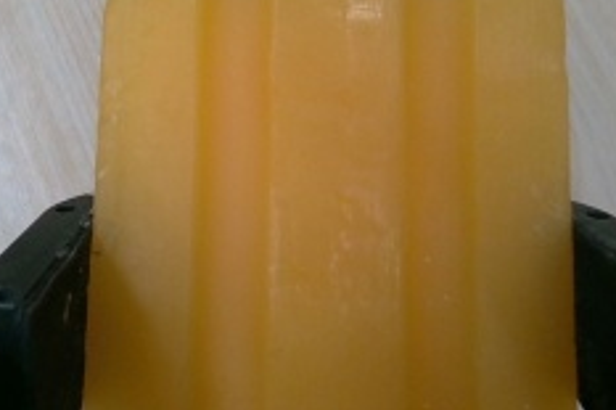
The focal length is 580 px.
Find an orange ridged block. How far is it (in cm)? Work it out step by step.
Location: (331, 347)
Edges: (96, 219), (569, 219)
Apparent size = 569 - 96 = 473 px
Physical size ≈ 6.8 cm
Distance = focal length · physical size / apparent size = 580 · 6.8 / 473 = 8.3 cm
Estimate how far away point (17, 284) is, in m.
0.068
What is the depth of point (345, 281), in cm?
7.9
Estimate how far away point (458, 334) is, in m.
0.079
